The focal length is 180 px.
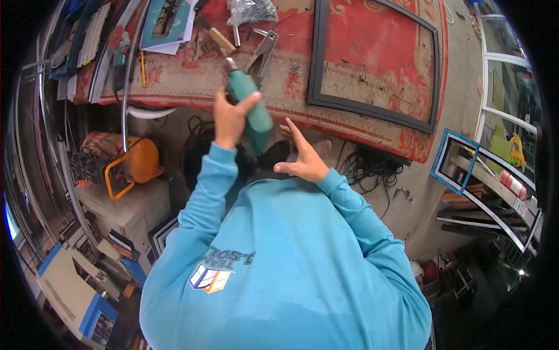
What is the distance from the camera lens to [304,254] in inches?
9.27

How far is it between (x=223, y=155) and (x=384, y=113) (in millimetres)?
547

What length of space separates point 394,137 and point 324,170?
374 mm

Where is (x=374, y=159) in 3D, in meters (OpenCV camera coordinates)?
(0.814, -0.069, 1.332)

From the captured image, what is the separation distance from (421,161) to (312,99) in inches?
21.49

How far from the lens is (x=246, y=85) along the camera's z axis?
1.167 feet

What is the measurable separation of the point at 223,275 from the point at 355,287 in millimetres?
174

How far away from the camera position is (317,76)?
1.568 ft

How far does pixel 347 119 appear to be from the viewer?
53.7 cm

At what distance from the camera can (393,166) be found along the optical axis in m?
1.349

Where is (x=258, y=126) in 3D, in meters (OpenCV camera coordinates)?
(-0.037, -0.084, 0.358)

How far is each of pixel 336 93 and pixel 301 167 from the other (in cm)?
28.9

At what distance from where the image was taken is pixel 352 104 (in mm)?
519

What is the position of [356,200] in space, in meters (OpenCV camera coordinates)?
(0.187, 0.076, 0.383)

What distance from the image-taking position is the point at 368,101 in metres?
0.511

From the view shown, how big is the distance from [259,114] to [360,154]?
1.234 m

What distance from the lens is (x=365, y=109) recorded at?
523mm

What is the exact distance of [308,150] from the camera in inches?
16.07
